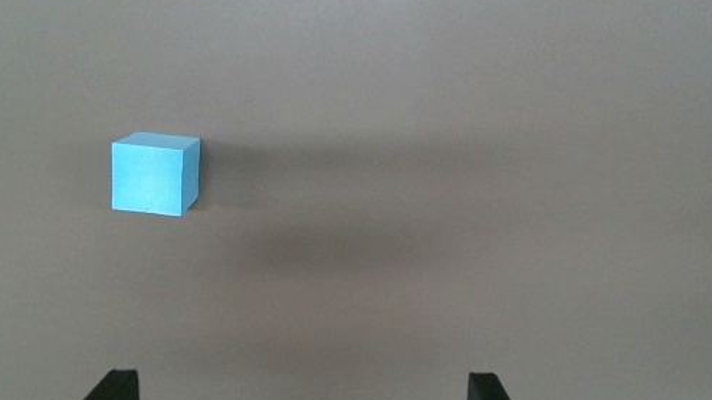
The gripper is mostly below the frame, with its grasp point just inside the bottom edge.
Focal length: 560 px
### Sideways adjustment for the blue block @ x=156, y=166 in m? No need to be exact.
left: 0.15

### Give the up/down error between the gripper's forward axis and the blue block @ x=156, y=166, measured in the wrist camera view. Use m. No need to be exact.
up: 0.04

